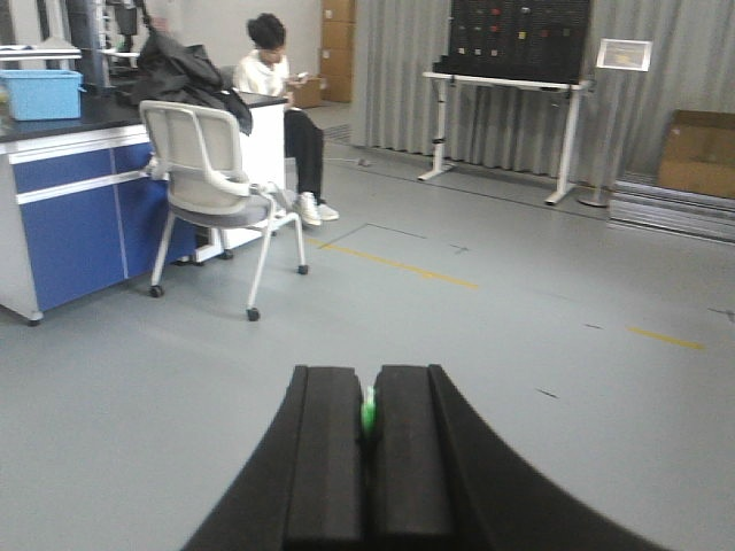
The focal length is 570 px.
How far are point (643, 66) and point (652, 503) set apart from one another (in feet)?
10.093

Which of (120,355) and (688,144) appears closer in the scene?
(120,355)

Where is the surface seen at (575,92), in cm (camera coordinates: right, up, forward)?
(141.7, 112.4, 387.9)

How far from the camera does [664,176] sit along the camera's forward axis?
377.4 centimetres

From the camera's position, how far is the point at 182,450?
5.278 feet

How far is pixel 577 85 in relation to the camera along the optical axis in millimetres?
3763

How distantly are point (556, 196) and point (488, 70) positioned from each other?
3.366ft

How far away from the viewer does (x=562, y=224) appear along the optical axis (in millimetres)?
3659

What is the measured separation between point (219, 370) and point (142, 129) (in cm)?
107.0

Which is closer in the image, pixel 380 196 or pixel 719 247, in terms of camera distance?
pixel 719 247

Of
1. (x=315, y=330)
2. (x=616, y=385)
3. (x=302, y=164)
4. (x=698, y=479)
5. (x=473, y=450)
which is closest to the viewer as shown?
(x=473, y=450)

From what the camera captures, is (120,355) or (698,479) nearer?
(698,479)

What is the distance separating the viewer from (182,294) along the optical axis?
249.8cm

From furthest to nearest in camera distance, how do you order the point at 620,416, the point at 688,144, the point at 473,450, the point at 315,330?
the point at 688,144 > the point at 315,330 > the point at 620,416 > the point at 473,450

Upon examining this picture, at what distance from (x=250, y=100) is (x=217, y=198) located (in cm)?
88.9

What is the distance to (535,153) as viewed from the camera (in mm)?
4672

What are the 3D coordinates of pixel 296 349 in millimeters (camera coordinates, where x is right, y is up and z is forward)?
(-262, -345, 2117)

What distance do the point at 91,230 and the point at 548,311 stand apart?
1.935 metres

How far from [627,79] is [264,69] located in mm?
2664

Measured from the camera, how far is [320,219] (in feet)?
11.442

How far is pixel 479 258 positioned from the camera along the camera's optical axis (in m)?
3.039

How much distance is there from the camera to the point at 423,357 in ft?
6.915

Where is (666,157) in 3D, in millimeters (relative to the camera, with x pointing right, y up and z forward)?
(1953, 652, 3733)
